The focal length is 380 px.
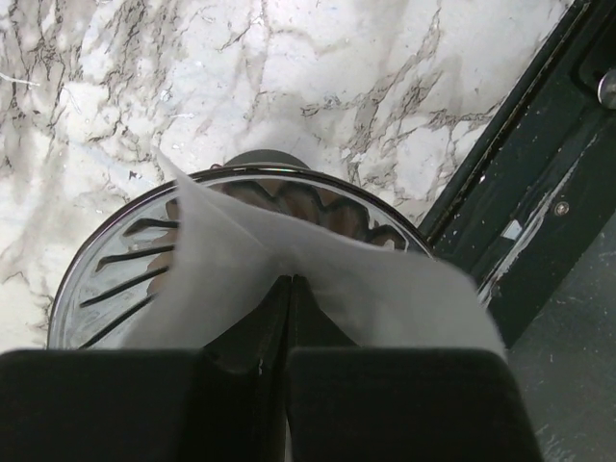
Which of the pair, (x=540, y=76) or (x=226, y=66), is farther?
(x=540, y=76)

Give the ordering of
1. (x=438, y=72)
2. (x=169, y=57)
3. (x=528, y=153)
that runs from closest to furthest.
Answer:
(x=169, y=57), (x=438, y=72), (x=528, y=153)

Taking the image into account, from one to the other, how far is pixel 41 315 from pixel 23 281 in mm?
30

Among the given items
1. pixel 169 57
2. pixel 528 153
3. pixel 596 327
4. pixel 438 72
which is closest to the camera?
pixel 169 57

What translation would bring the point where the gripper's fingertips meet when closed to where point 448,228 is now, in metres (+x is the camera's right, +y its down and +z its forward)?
(0.121, -0.025, 0.165)

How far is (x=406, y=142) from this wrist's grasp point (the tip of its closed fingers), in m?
0.18

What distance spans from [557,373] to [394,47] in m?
0.34

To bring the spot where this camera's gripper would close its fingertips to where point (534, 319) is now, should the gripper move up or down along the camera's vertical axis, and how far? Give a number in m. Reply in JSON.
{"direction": "down", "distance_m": 0.058}

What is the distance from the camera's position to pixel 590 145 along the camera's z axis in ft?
0.99

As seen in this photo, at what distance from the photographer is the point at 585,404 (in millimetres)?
379

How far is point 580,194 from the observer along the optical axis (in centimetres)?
31.2

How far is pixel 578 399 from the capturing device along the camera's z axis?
0.38 metres

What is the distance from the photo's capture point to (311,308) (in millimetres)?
106

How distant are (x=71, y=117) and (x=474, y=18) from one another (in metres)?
0.29

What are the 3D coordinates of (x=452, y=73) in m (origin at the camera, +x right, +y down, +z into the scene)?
(0.105, -0.120, 0.278)

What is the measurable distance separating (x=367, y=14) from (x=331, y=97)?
60mm

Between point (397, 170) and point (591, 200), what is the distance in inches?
6.73

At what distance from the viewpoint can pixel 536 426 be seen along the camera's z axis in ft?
1.25

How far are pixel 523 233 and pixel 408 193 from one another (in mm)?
109

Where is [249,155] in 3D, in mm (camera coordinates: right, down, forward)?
(-45, -59, 277)

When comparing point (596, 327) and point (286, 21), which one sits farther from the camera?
point (596, 327)

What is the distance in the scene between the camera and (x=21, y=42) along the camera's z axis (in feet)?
0.81

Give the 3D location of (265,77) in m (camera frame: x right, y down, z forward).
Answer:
(-0.033, -0.112, 0.266)

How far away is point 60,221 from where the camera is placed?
27.9 centimetres

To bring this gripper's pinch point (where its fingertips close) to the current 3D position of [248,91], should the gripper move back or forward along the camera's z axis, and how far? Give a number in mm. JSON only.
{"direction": "forward", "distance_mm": 118}

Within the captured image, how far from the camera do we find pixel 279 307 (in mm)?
108
